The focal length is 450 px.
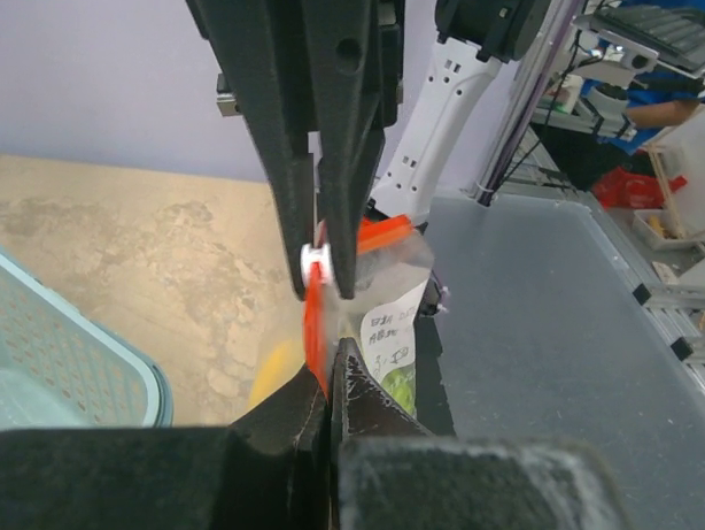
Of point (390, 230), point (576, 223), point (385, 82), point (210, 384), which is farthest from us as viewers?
point (576, 223)

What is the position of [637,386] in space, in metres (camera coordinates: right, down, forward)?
(0.396, 0.169, 0.603)

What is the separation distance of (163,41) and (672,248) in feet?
9.290

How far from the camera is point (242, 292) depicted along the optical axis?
0.599 m

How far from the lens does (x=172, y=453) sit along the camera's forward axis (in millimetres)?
32

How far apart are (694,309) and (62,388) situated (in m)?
0.936

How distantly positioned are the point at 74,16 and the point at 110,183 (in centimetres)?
23.1

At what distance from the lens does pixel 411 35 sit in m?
0.679

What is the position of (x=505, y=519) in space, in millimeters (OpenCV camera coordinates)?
(10, 17, 29)

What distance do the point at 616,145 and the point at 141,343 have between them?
1.398 metres

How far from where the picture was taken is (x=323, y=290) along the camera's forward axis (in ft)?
0.489

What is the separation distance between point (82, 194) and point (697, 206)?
118.24 inches

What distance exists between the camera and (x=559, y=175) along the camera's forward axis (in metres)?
1.026

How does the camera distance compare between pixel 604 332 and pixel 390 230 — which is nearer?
pixel 390 230

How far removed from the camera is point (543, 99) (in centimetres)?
125.5

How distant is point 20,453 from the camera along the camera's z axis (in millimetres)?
32

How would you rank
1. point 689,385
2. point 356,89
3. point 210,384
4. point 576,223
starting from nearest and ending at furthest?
point 356,89 < point 210,384 < point 689,385 < point 576,223

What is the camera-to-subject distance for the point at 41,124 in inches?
28.47

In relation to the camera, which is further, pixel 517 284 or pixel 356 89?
pixel 517 284

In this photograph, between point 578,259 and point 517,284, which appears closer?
point 517,284

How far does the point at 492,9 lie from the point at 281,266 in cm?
40.9

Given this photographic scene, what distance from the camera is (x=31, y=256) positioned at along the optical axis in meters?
0.573

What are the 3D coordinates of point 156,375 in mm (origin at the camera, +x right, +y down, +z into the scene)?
(-134, 76, 306)
